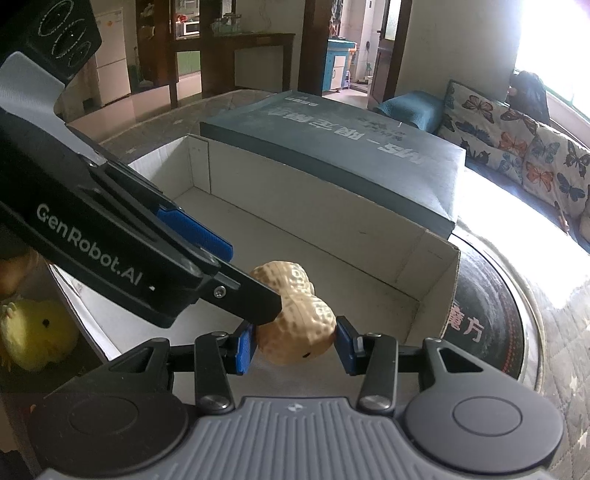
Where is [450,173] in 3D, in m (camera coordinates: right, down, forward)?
(0.158, -0.083, 0.238)

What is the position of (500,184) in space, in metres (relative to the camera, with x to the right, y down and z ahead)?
(1.058, -0.363, 1.080)

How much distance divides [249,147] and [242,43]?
1.90 meters

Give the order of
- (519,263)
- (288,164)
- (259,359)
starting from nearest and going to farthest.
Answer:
(259,359), (288,164), (519,263)

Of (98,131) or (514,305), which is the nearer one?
(514,305)

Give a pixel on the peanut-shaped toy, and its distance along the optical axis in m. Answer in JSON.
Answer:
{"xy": [295, 314], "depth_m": 0.125}

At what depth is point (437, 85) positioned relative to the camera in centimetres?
140.6

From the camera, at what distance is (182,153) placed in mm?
256

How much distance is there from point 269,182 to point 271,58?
2.46m

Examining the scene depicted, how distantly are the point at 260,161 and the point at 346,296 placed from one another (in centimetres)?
13.3

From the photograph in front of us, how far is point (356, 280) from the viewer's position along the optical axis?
0.746 feet

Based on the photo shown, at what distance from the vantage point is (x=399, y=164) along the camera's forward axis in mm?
237

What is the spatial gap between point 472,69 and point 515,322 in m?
1.85

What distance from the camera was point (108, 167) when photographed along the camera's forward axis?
0.11m

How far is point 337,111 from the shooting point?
1.060 feet

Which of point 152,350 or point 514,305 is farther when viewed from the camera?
point 514,305

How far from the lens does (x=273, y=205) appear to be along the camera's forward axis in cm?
24.7

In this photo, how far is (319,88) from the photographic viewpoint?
2190 millimetres

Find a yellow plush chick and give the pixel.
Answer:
(33, 332)

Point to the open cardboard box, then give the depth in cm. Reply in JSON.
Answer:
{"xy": [313, 206], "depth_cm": 22.4}
